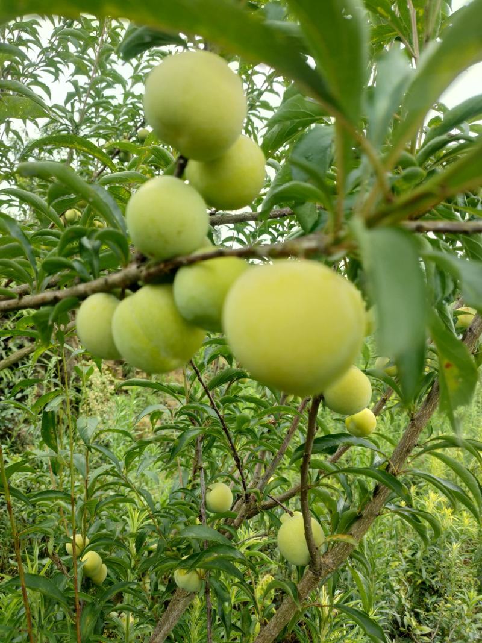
**Question:** How far off is the spot at pixel (449, 47) from whoever took this picture?
**Answer:** Approximately 8.0 in.

**Question:** Need depth of the ripe yellow-green plum near (294, 324) from the camera.
**Answer:** The ripe yellow-green plum near (294, 324) sits about 8.4 in away.

**Question:** distance from the green leaf near (397, 299) to the ripe yellow-green plum near (294, 324)?
**Answer:** About 1.5 in.

**Question:** Checking: how far is the green leaf near (397, 299) from my camera right now?
**Answer:** 7.5 in or so.

**Question:** How far does the camera sit from the spot at pixel (312, 335)?
**Answer:** 8.4 in, roughly.

**Question:** How far away from the viewer does the spot at pixel (335, 73) sit?
**Answer:** Around 8.2 in.

**Question:** What's the camera's distance to the spot at pixel (402, 273)?
**Answer:** The depth is 7.7 in.

